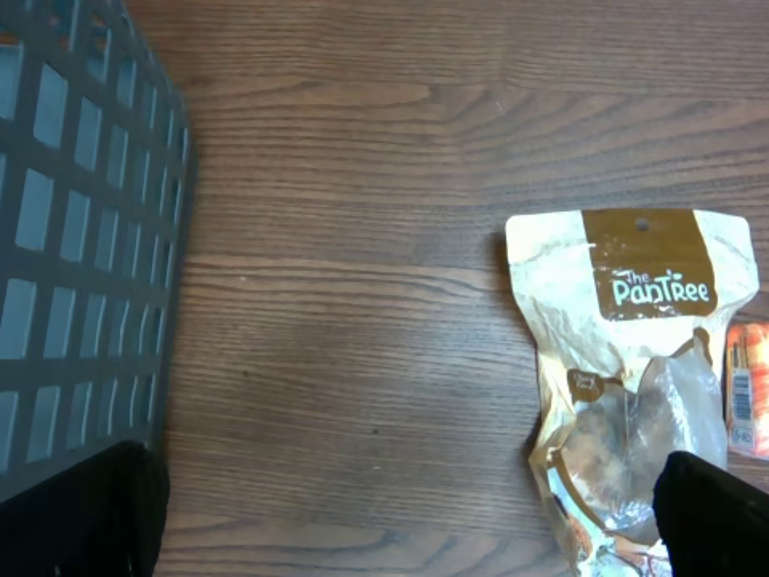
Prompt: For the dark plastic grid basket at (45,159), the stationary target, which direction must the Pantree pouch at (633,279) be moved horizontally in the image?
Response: Left

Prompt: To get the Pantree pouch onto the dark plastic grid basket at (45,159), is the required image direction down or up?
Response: Up

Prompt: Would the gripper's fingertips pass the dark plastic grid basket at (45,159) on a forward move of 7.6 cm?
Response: No

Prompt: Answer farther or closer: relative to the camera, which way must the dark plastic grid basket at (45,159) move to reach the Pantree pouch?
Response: Farther

